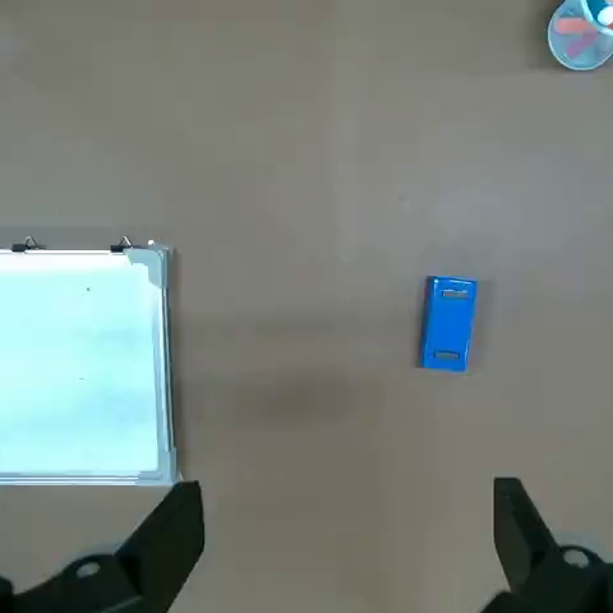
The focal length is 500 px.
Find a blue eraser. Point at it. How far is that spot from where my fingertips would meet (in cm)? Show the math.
Where the fingertips would meet: at (352, 482), depth ≈ 15.6 cm
Blue eraser: at (450, 294), depth ≈ 56.8 cm
Ahead = object depth − fingertip depth = 56.8 − 15.6 = 41.2 cm
Right of the fingertips ≈ 8.9 cm
Down from the fingertips ≈ -7.1 cm
Straight-line distance = √(ahead² + right² + down²) = √(41.2² + 8.9² + (-7.1)²) = 42.7 cm
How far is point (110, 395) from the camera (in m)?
0.610
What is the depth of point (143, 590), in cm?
10.6
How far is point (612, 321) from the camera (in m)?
0.606
